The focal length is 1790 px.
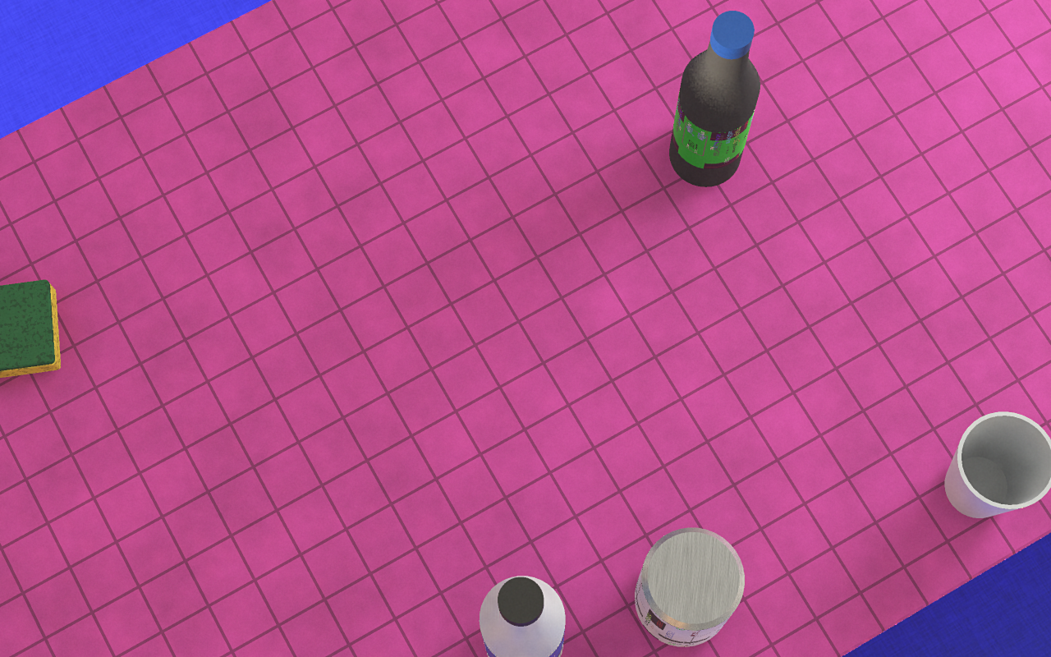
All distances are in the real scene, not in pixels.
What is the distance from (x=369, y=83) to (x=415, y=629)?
46.1 cm

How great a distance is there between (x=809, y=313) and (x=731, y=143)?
0.519 ft

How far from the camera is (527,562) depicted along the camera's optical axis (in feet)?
4.58

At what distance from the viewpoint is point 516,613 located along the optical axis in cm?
115.5

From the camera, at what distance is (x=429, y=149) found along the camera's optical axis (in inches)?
58.90

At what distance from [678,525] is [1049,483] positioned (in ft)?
0.93

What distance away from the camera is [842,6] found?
5.021 ft

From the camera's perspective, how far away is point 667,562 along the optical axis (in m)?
1.28

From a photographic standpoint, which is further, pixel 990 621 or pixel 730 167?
pixel 990 621

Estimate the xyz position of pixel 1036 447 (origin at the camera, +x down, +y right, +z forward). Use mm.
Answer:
(89, 383, 1342)

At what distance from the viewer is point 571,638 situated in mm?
1379

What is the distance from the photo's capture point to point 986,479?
55.42 inches

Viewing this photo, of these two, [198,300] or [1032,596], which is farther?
[1032,596]

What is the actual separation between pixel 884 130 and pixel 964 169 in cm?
7.3

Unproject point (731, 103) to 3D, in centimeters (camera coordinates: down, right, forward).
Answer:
(-16.8, 15.4, 133.8)

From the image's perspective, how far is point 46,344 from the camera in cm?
142.4

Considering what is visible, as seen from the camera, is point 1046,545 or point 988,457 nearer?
point 988,457

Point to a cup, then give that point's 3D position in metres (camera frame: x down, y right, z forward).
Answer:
[999,466], at (0.108, 0.373, 1.409)
